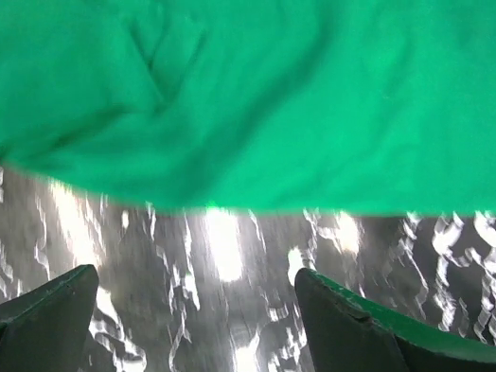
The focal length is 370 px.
Tell me the sideways distance I'd have to cover to line up with the green cloth at <261, 104>. [centimeters] Roughly is fine. Digits only. Use signs: + is right.

4

how far ahead along the gripper direction is the green cloth at <261, 104>
[centimeters] Roughly is fine. Digits only.

13

